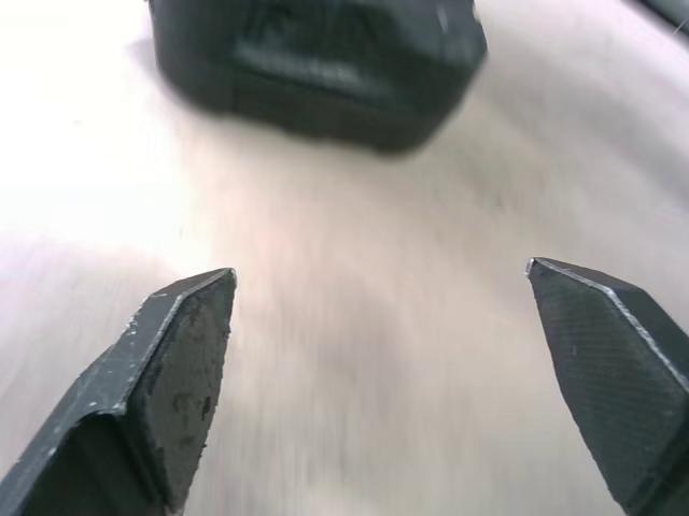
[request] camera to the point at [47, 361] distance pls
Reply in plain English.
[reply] It's about 10.1 cm away.
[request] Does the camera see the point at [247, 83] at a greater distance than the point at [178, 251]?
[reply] Yes
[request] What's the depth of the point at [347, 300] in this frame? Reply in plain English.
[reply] 14.4 cm, roughly.
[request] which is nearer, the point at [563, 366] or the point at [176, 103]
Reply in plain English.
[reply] Should be the point at [563, 366].
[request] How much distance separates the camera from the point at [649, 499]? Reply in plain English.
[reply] It's roughly 6.3 cm from the lens.
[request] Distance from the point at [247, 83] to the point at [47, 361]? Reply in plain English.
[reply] 11.0 cm
